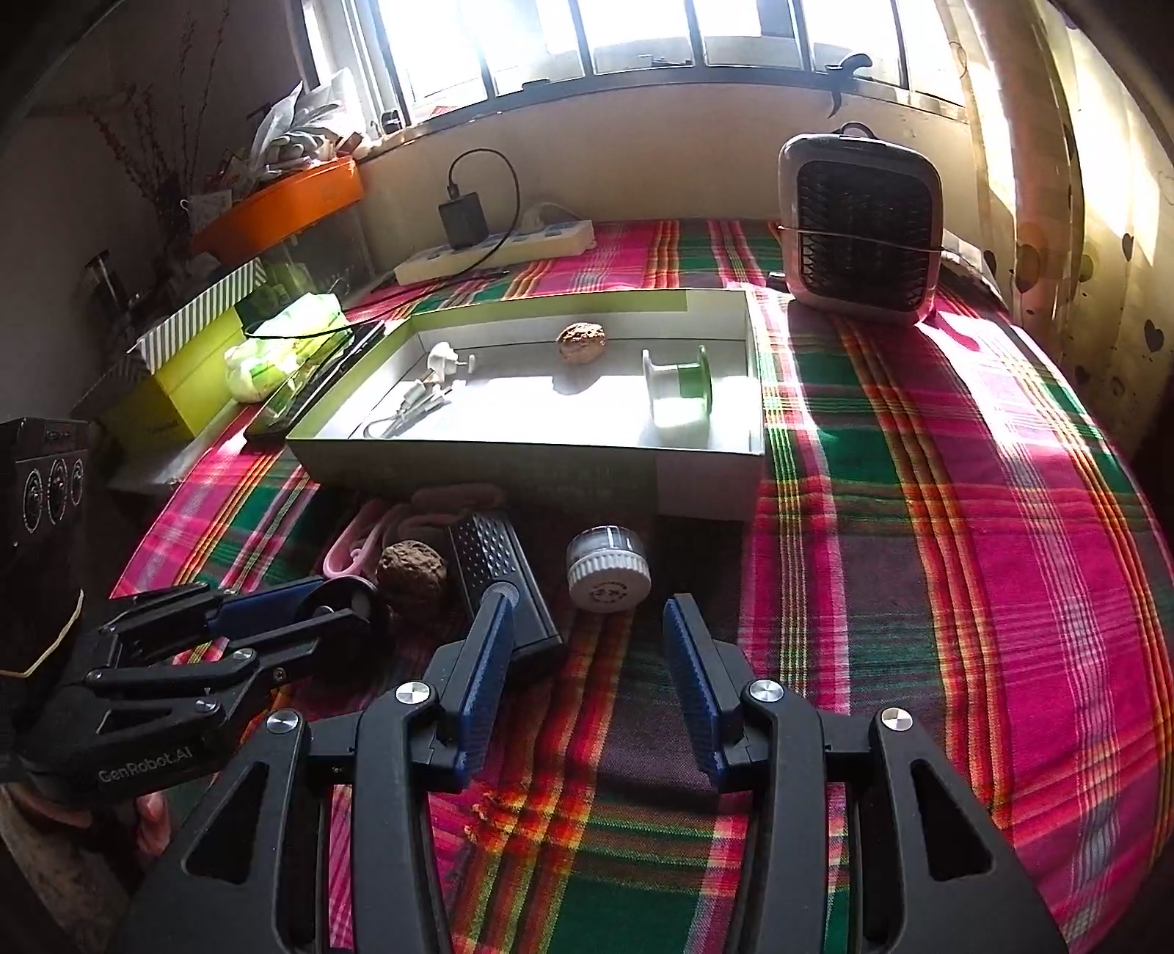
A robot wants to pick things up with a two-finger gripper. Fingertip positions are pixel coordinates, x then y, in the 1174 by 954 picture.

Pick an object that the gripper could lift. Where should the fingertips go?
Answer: [[615, 641], [656, 536]]

